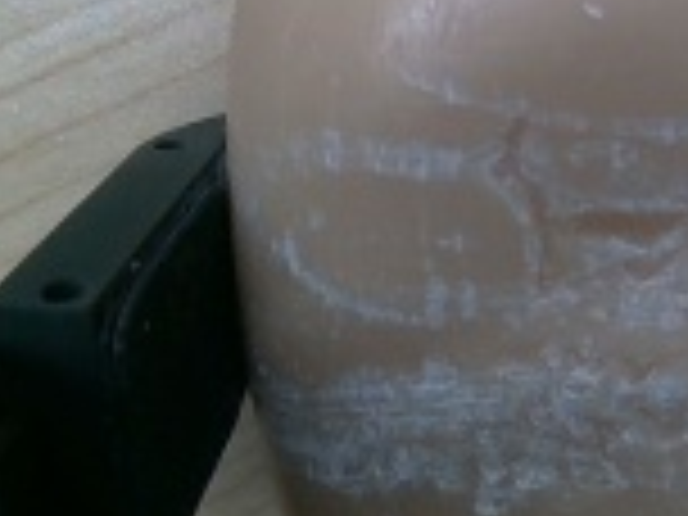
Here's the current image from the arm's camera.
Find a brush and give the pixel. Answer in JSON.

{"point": null}

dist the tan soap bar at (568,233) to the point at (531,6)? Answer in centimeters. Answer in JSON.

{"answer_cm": 1.5}

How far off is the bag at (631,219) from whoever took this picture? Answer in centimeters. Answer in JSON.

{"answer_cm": null}

